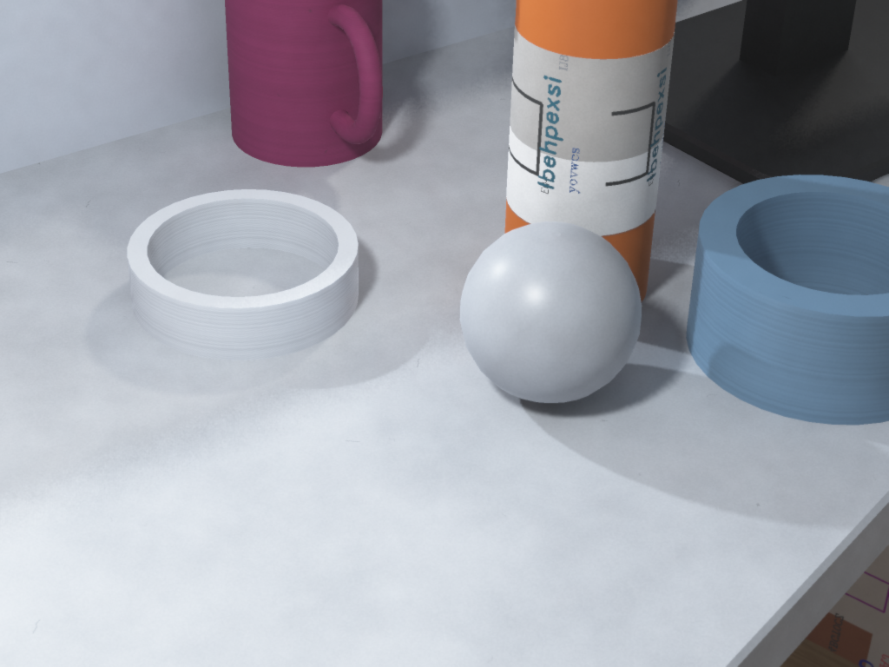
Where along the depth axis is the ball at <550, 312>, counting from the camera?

About 59.1 cm

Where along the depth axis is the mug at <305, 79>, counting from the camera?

About 75.7 cm

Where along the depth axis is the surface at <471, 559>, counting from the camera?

About 56.0 cm

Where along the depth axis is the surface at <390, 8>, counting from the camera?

About 86.1 cm

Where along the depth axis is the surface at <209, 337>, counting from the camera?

About 64.7 cm

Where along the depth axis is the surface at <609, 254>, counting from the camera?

About 60.7 cm

